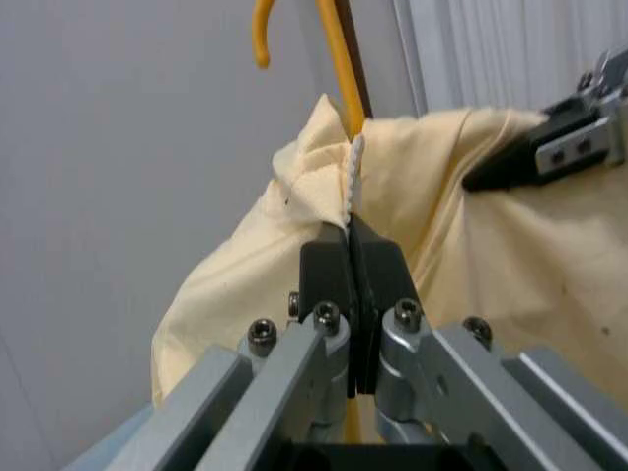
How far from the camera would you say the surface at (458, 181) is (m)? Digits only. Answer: 0.180
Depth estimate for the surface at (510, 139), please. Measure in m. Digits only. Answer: 0.178
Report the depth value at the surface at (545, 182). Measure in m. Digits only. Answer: 0.173
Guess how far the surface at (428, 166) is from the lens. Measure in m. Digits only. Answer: 0.177
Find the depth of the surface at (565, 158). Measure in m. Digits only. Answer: 0.166
